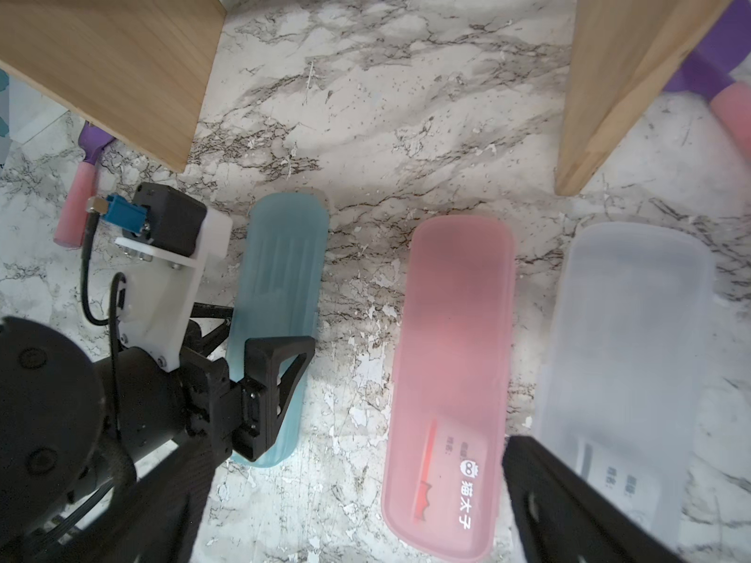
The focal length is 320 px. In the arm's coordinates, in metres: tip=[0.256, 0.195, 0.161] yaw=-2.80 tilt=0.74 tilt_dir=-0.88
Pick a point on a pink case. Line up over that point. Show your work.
Pink case: at (451, 360)
Going straight down, the gripper lands at: (410, 401)
Offset right in the picture ≈ 0.031 m
Offset up in the picture ≈ 0.026 m
Picture right, in the arm's axes = (cos(yaw), sin(yaw)) = (cos(-2.80), sin(-2.80)) = (-0.942, -0.335)
Picture up, in the arm's axes = (-sin(yaw), cos(yaw)) = (0.335, -0.942)
Move = offset right · picture right + offset up · picture up = 0.031 · (-0.942, -0.335) + 0.026 · (0.335, -0.942) = (-0.020, -0.035) m
Target = tip + move = (0.256, 0.195) + (-0.020, -0.035) = (0.236, 0.160) m
Distance to move = √((-0.020)² + (-0.035)²) = 0.040 m
Lined up before moving (within 0.02 m)? 0.040 ≥ 0.02, so no
